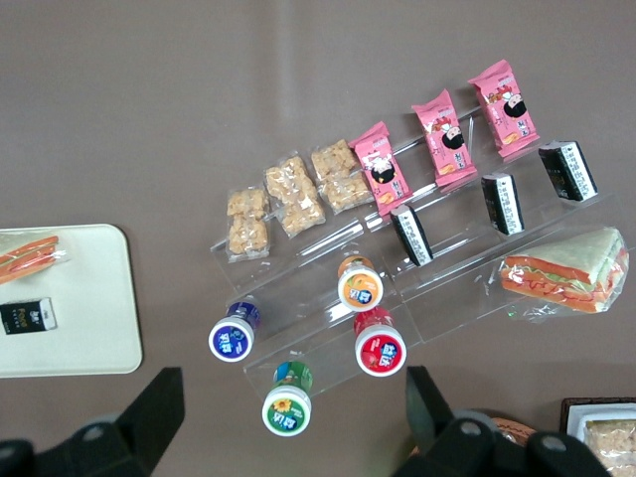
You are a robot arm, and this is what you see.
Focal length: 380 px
Q1. In the actual world, the green gum at column 287, row 406 is how far from the tray at column 89, row 299?
A1. Approximately 443 millimeters

Q2. So is the green gum at column 287, row 406 further from the camera than 300 millimeters, would you say? Return a boolean.
A2. True

Q3. How big is the depth gap between the tray at column 89, row 299 and the spot at pixel column 346, row 182?
A3. Approximately 92 millimeters

Q4. between the spot at pixel column 607, row 289 and the spot at pixel column 36, row 238 which is further from camera
A4. The spot at pixel column 36, row 238

